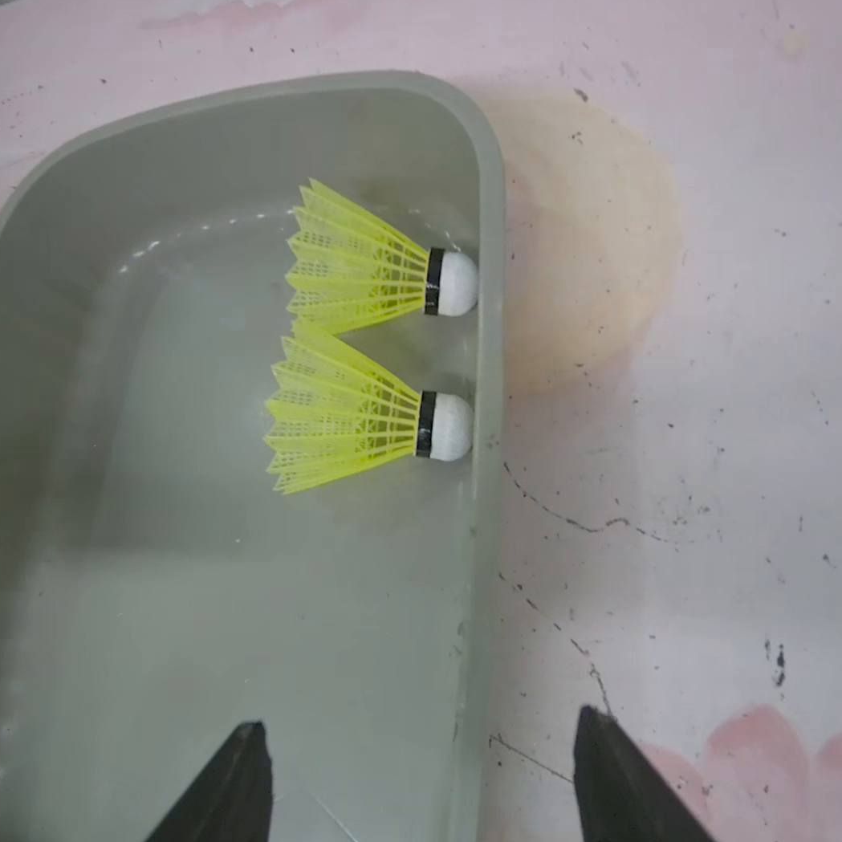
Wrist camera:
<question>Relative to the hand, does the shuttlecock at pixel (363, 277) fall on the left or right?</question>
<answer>Left, as far as I can tell.</answer>
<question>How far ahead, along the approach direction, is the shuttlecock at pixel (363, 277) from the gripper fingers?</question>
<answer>Roughly 0.162 metres.</answer>
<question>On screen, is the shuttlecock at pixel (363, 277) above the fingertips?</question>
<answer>Yes.</answer>
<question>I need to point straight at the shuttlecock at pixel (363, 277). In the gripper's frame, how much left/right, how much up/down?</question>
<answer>Move the gripper 0.024 metres to the left and 0.046 metres up.</answer>
